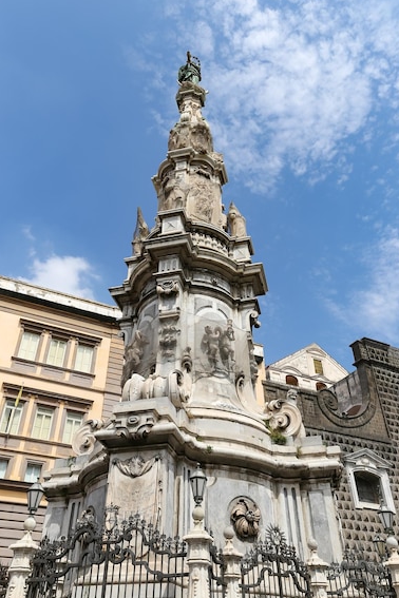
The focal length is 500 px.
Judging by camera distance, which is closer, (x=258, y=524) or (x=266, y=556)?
(x=266, y=556)

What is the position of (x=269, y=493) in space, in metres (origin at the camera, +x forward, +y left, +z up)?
(9.82, -1.38, -3.81)

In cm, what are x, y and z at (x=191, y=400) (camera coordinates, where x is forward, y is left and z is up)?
(1066, 17, -215)

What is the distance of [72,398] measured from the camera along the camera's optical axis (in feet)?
76.8

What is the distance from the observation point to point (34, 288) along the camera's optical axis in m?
25.8

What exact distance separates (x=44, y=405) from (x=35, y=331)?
12.8 ft

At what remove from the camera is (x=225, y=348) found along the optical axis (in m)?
11.7

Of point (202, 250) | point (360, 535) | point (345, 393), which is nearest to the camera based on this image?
point (202, 250)

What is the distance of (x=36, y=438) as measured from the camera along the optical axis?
2177 centimetres

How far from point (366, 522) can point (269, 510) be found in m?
14.0

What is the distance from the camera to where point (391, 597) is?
7.71 m

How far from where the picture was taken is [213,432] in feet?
32.2

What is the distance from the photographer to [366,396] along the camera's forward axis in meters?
26.2

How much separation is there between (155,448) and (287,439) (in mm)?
3527

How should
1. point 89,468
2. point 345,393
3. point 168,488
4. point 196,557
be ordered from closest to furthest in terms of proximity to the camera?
point 196,557
point 168,488
point 89,468
point 345,393

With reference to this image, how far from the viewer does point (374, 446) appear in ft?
78.7

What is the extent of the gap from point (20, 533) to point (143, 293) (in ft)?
40.2

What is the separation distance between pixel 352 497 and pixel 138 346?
1453cm

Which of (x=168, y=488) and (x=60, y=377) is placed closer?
(x=168, y=488)

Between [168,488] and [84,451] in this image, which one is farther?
[84,451]

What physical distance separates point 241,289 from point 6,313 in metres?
15.0

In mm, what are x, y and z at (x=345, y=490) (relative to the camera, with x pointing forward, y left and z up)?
(21738, -6346, -8338)

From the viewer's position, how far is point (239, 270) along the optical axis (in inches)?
539
